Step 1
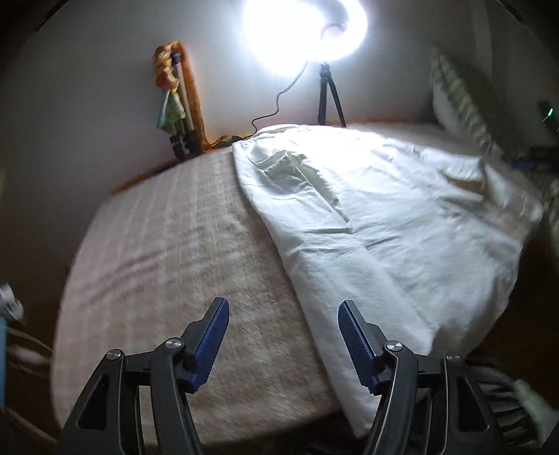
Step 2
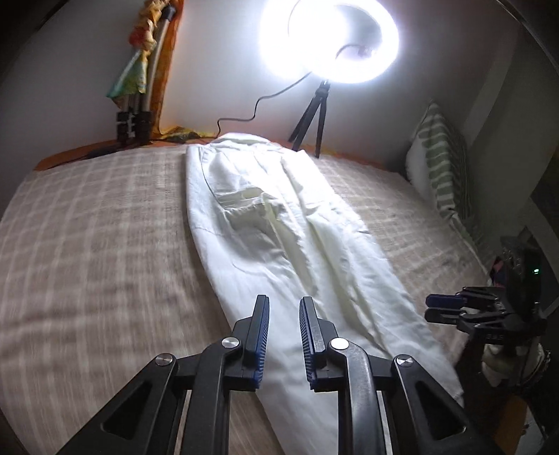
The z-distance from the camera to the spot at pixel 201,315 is 7in.
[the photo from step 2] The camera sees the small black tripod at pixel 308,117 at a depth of 20in.
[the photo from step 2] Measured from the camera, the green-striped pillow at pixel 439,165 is 27in away.
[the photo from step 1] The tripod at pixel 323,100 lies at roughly 22in from the camera.
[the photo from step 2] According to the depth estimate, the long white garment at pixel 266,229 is 10in from the camera.
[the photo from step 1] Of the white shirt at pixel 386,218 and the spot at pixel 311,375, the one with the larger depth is the white shirt at pixel 386,218.
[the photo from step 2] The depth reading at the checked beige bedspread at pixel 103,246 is 7in.
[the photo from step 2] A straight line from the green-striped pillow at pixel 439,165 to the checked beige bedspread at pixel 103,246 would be 41in long.
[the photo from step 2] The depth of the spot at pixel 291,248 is 10in.
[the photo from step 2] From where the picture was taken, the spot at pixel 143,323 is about 6in away.
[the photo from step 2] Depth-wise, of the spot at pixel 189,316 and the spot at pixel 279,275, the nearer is the spot at pixel 189,316.
